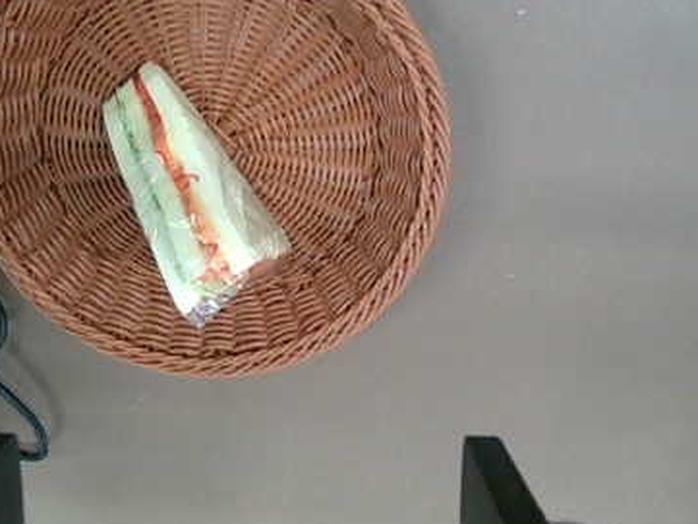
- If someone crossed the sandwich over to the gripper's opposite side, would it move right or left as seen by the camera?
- right
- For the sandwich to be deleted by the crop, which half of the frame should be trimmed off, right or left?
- left
